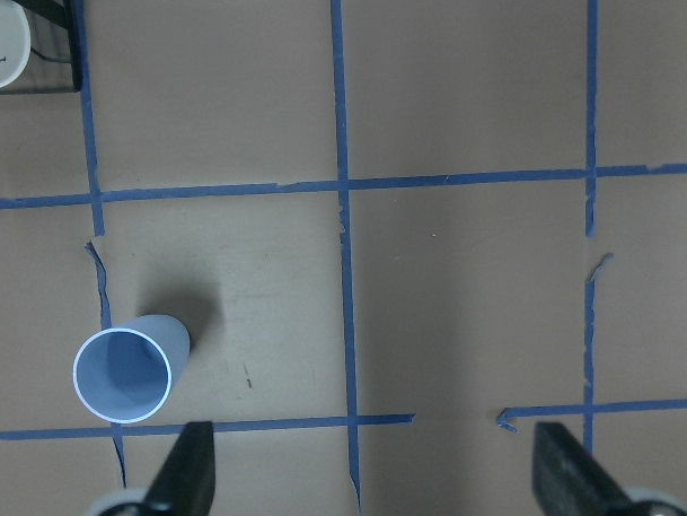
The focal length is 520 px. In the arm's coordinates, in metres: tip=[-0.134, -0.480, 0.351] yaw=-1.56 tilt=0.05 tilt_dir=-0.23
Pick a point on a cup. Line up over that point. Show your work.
Cup: pixel (129, 366)
Going straight down, the gripper lands at: (340, 283)
Error right in the picture ≈ -0.204 m
Error up in the picture ≈ -0.073 m
Picture right, in the arm's axes = (cos(yaw), sin(yaw)) = (cos(-1.56), sin(-1.56)) = (0.011, -1.000)
Picture up, in the arm's axes = (-sin(yaw), cos(yaw)) = (1.000, 0.011)
Move = error right · picture right + error up · picture up = -0.204 · (0.011, -1.000) + (-0.073) · (1.000, 0.011) = (-0.075, 0.203) m
Target = tip + move = (-0.134, -0.480) + (-0.075, 0.203) = (-0.209, -0.277) m
Distance to move = √((-0.075)² + 0.203²) = 0.216 m
Already lined up (within 0.02 m)? 0.216 ≥ 0.02, so no
